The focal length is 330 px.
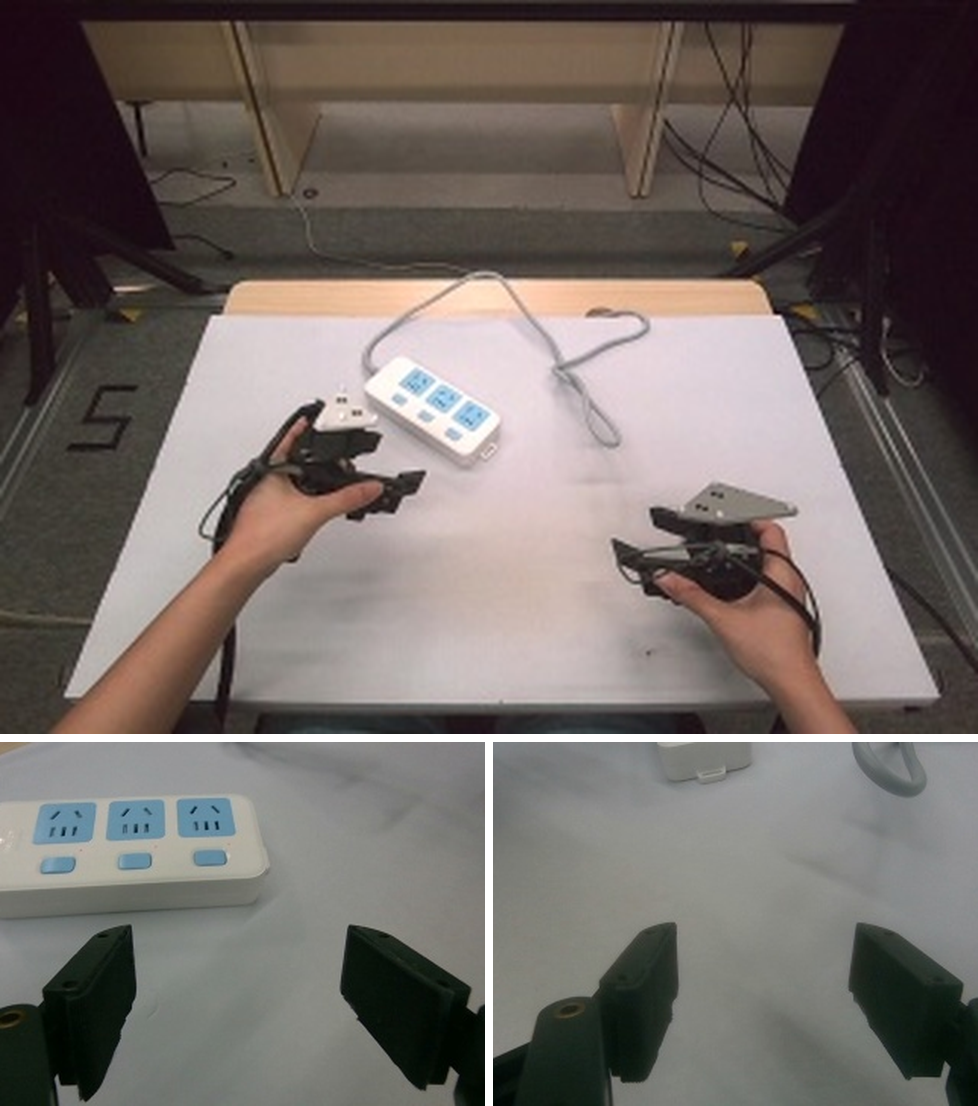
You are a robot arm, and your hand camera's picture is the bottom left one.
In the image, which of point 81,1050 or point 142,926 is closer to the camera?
point 81,1050

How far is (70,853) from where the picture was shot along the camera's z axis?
0.178 meters

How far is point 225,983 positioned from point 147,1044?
5.1 cm

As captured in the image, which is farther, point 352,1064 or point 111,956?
point 352,1064

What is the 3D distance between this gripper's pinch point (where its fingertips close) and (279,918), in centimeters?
9.8

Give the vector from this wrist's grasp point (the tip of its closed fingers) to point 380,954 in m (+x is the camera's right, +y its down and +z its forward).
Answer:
(0.035, 0.000, -0.028)

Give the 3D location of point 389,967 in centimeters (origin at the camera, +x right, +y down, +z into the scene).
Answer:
(3.6, 1.1, 8.3)

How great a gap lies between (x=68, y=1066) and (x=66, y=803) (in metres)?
0.184

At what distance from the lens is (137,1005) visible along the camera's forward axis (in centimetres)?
17.0

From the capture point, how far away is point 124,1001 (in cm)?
8.8

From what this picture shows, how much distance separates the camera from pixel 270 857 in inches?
9.21

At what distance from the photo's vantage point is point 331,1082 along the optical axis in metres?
0.163

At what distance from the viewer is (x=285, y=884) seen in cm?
22.4

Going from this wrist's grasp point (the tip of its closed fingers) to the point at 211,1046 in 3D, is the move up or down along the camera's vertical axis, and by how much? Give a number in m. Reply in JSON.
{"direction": "down", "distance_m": 0.054}

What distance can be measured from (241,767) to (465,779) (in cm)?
20.0

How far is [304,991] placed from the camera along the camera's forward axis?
0.609 ft

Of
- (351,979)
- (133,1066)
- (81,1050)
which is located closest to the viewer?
(81,1050)

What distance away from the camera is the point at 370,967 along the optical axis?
0.295 feet

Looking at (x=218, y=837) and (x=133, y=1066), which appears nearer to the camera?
(x=133, y=1066)

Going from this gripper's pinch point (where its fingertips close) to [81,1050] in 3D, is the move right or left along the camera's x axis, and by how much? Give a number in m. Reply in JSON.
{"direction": "left", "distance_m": 0.033}

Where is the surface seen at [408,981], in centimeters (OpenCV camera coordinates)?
(3.7, 1.3, 7.8)

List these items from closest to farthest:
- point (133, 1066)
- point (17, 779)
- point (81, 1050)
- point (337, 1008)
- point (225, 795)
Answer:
point (81, 1050), point (133, 1066), point (337, 1008), point (225, 795), point (17, 779)

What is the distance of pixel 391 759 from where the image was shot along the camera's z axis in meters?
0.314

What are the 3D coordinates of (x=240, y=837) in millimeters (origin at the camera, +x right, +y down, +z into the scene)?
(-2, -52, 200)

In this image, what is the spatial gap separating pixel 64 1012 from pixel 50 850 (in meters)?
0.148

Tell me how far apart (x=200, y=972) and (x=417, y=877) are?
0.166m

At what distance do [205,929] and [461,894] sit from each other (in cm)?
17.7
